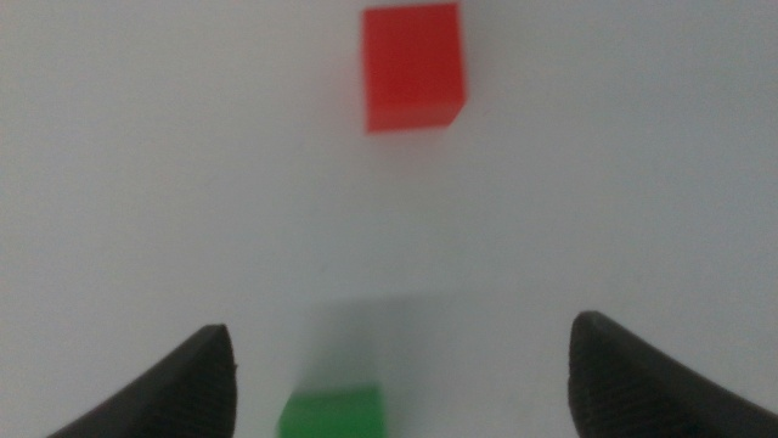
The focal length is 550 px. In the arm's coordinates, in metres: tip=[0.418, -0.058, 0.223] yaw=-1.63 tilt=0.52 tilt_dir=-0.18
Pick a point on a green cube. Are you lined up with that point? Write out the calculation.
Green cube: pixel (331, 411)
Spot straight below the gripper: (380, 317)
Offset right in the image ≈ -0.028 m
Offset up in the image ≈ -0.044 m
Image right, in the arm's axes = (cos(yaw), sin(yaw)) = (cos(-1.63), sin(-1.63)) = (-0.059, -0.998)
Image up, in the arm's axes = (-sin(yaw), cos(yaw)) = (0.998, -0.059)
Move = offset right · image right + offset up · image up = -0.028 · (-0.059, -0.998) + (-0.044) · (0.998, -0.059) = (-0.042, 0.031) m
Goal = tip + move = (0.418, -0.058) + (-0.042, 0.031) = (0.376, -0.027) m
Length of the move = √((-0.042)² + 0.031²) = 0.052 m
Lined up (within 0.02 m)? 0.052 ≥ 0.02, so no
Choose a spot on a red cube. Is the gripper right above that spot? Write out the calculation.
Red cube: pixel (413, 63)
Spot straight below the gripper: (380, 317)
Offset right in the image ≈ 0.020 m
Offset up in the image ≈ 0.124 m
Image right, in the arm's axes = (cos(yaw), sin(yaw)) = (cos(-1.63), sin(-1.63)) = (-0.059, -0.998)
Image up, in the arm's axes = (-sin(yaw), cos(yaw)) = (0.998, -0.059)
Move = offset right · image right + offset up · image up = 0.020 · (-0.059, -0.998) + 0.124 · (0.998, -0.059) = (0.123, -0.027) m
Goal = tip + move = (0.418, -0.058) + (0.123, -0.027) = (0.541, -0.085) m
Length of the move = √(0.123² + (-0.027)²) = 0.126 m
Lined up (within 0.02 m)? 0.126 ≥ 0.02, so no
